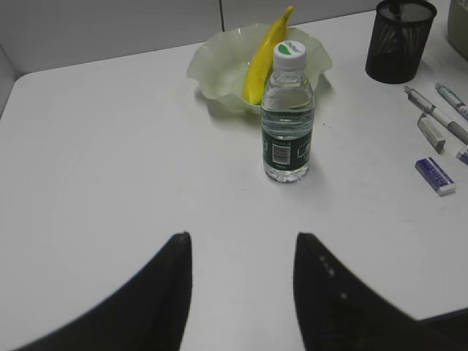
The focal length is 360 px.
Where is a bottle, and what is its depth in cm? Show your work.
Location: (287, 117)
Edges: (261, 111), (314, 111)
Size in the image = 314 - 261 = 53 px
True size ≈ 5.6 cm
Distance from the camera = focal length * true size / size in the image = 360 * 5.6 / 53 = 38.0 cm
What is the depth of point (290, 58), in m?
0.342
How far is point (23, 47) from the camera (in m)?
0.640
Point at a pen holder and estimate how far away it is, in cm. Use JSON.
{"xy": [398, 39], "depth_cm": 52.1}
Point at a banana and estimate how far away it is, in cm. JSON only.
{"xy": [265, 52], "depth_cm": 56.9}
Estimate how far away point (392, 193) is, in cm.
42.8
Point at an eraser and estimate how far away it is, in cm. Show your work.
Location: (435, 176)
Edges: (421, 159), (450, 193)
Size in the image = sqrt((450 - 421)^2 + (193 - 159)^2) = 45 px
True size ≈ 5.1 cm
Distance from the camera = focal length * true size / size in the image = 360 * 5.1 / 45 = 40.8 cm
